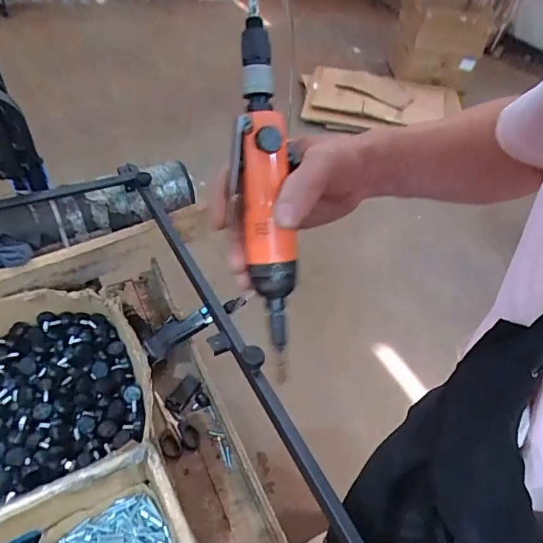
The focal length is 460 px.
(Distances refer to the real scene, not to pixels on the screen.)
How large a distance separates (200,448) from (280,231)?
1.884ft

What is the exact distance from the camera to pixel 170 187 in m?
0.972

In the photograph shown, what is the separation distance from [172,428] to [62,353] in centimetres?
22.8

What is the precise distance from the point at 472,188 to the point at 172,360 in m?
0.657

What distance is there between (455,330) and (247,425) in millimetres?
889

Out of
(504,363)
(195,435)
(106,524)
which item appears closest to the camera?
(504,363)

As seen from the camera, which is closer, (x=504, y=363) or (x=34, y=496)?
(x=504, y=363)

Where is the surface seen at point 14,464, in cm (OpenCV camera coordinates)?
(-36.4, 27.3, 64.3)

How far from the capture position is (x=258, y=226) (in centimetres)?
33.8

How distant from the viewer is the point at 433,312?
1713mm

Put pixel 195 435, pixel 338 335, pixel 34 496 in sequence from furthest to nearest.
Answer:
pixel 338 335 > pixel 195 435 > pixel 34 496

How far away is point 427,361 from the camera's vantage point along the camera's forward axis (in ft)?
5.869

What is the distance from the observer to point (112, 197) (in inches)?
35.50

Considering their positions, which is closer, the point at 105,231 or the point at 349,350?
the point at 105,231

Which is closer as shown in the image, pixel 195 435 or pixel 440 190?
pixel 440 190

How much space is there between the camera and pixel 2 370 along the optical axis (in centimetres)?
75.2

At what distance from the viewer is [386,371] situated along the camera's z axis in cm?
179.9

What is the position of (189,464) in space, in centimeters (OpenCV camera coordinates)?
(-13.8, 32.5, 76.7)

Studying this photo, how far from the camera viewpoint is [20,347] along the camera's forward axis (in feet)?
2.506

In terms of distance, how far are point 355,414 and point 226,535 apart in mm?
1186

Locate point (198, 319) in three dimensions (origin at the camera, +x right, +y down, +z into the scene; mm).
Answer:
(-143, 93, 888)

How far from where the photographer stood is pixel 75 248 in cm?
79.7

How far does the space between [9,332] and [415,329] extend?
1.388 meters
